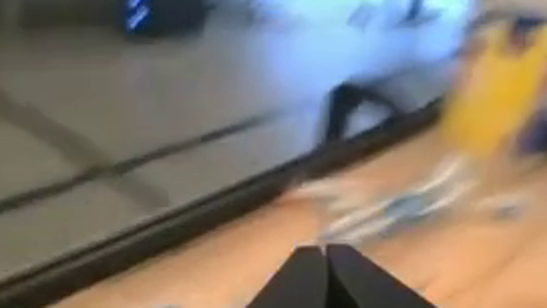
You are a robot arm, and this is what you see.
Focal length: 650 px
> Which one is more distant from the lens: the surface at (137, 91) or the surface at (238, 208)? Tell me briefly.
Farther: the surface at (137, 91)
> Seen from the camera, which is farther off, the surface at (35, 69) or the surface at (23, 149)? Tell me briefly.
Looks like the surface at (35, 69).
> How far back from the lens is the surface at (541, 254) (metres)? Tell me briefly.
Estimated at 0.52 m.
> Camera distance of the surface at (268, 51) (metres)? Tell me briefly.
Roughly 3.86 m.
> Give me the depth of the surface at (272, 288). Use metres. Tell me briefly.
Maybe 0.09 m.
